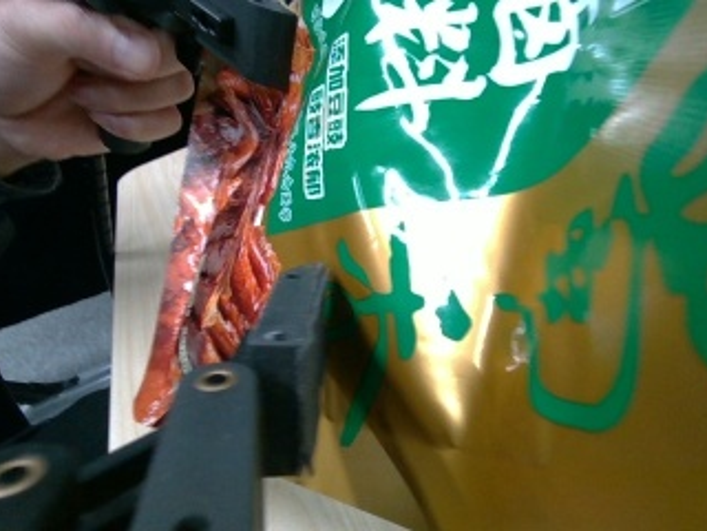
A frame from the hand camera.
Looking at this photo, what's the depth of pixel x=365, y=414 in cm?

The image puts pixel x=365, y=414 at a depth of 10.1 cm.

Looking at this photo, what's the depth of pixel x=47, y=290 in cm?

The image puts pixel x=47, y=290 at a depth of 114.3 cm.

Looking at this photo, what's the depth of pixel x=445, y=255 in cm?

The image puts pixel x=445, y=255 at a depth of 8.8 cm.

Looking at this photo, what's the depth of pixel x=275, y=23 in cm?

The image puts pixel x=275, y=23 at a depth of 13.9 cm.

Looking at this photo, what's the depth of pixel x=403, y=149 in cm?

The image puts pixel x=403, y=149 at a depth of 9.3 cm.

